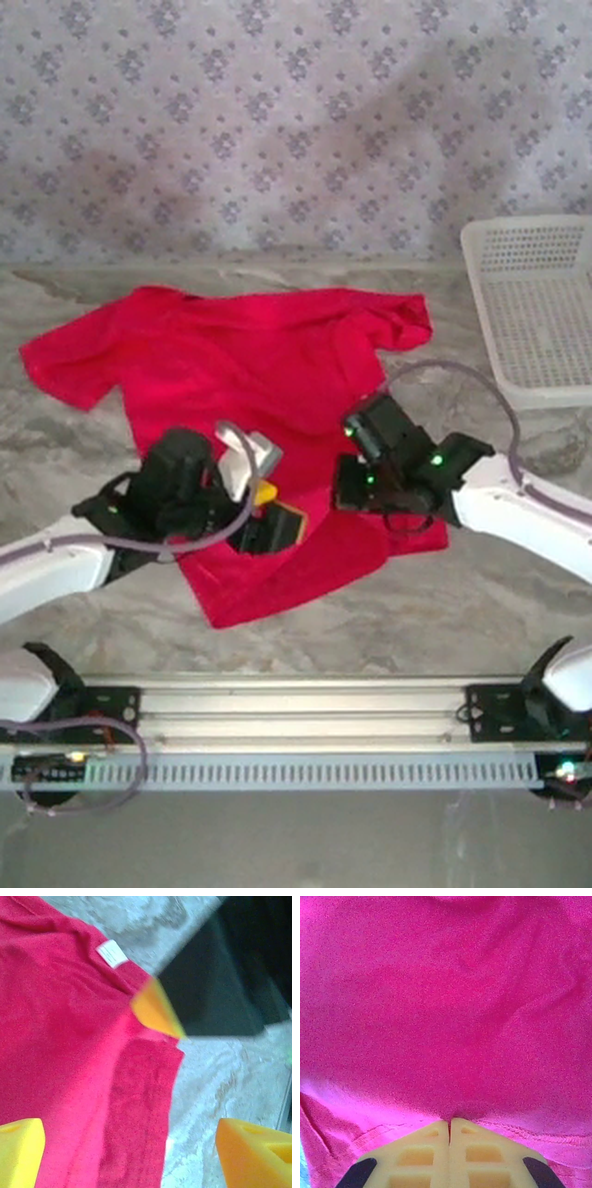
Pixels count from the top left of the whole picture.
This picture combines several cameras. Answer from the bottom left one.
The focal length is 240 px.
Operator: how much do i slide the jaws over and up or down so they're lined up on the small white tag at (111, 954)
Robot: 22 millimeters left and 44 millimeters up, then it's aligned.
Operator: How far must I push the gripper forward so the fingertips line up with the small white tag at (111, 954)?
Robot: The small white tag at (111, 954) is 233 millimeters ahead.
